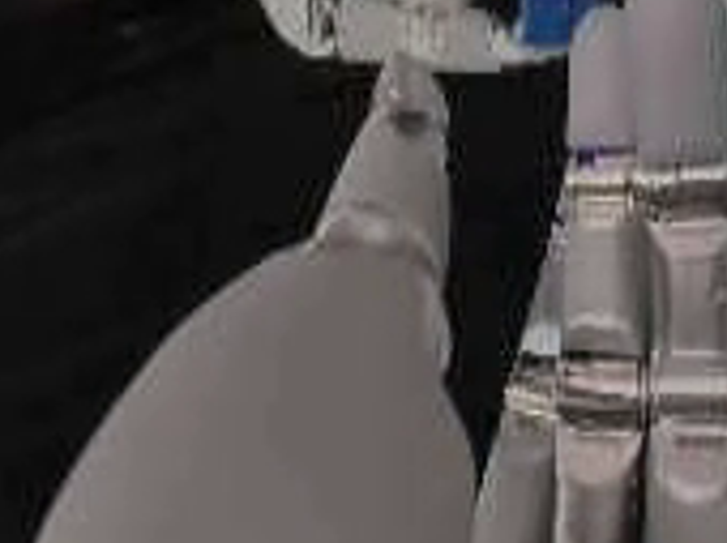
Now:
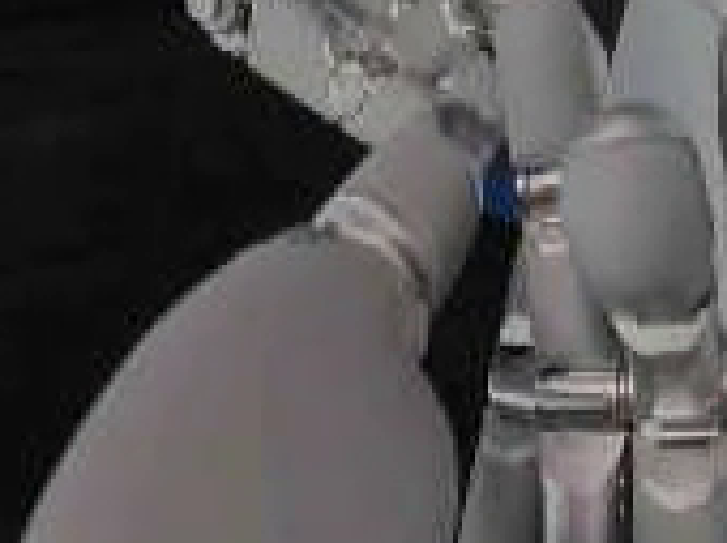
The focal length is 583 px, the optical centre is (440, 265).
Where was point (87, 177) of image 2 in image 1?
[151, 237]
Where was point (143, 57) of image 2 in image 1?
[187, 113]
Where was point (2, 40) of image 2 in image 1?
[48, 131]
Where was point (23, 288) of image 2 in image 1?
[105, 354]
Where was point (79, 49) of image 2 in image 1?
[124, 121]
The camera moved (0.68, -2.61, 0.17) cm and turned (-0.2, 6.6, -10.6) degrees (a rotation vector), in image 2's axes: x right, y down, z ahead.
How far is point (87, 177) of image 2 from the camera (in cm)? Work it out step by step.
Match in image 1: (151, 237)
Lens distortion: too large to triangulate
Estimated depth: about 92.9 cm
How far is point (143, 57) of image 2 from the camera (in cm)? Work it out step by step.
Match in image 1: (187, 113)
Lens distortion: too large to triangulate
Estimated depth: about 116.8 cm
